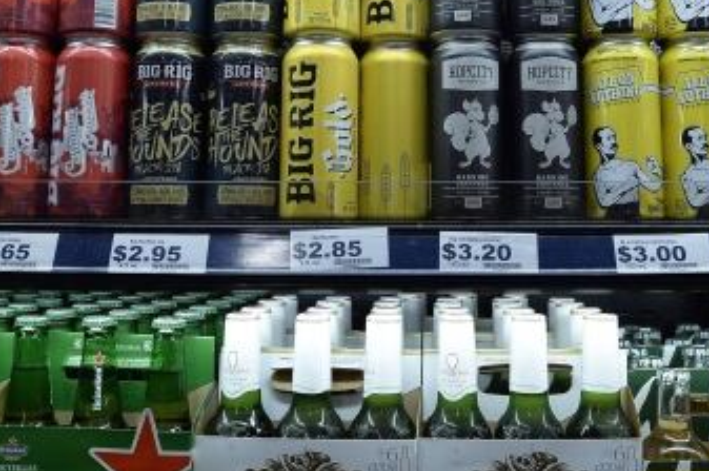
What is the Euclidean distance between the beer can at x=13, y=129 and the price tag at x=489, y=251 (centimetres)?
Answer: Around 45.2 centimeters.
Under 60 centimeters from the camera, the aluminum can at x=318, y=131?
Answer: Nope
how far apart the aluminum can at x=318, y=131 and the point at x=78, y=51
[centimetres]
Answer: 24.0 centimeters or so.
Any idea how far the point at x=609, y=207 is from the point at x=129, y=137 (centimetres)?
Answer: Straight line: 44.8 centimeters.
Is the camera more than 80 centimeters away from the beer can at x=13, y=129?
Answer: Yep
Check whether the distance from the camera to the point at x=609, y=207 exceeds 200 centimeters.
Answer: Nope
camera to the price tag at x=489, y=251 distance pls
[centimetres]
Answer: 100.4 centimeters.
